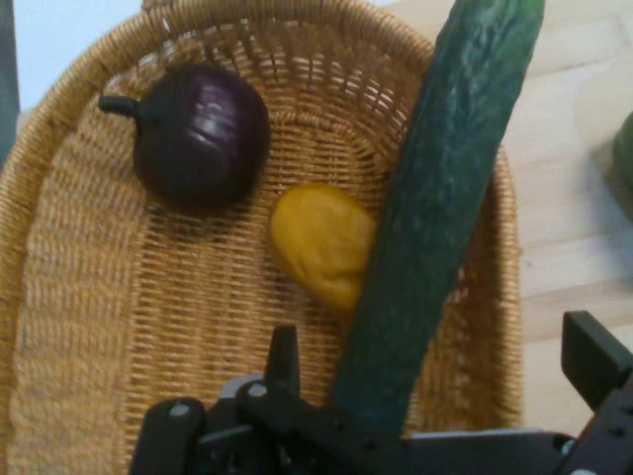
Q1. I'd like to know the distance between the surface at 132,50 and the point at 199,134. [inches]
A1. 2.8

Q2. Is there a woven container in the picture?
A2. Yes, there is a woven container in the picture.

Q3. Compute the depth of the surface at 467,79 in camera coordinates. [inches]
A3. 9.1

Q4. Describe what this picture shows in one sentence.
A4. A wicker basket on a light wooden surface holds a long green cucumber, a yellow potato-like item and a round dark purple item with a stem, with black gripper parts at the bottom of the view.

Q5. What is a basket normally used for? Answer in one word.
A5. Storage

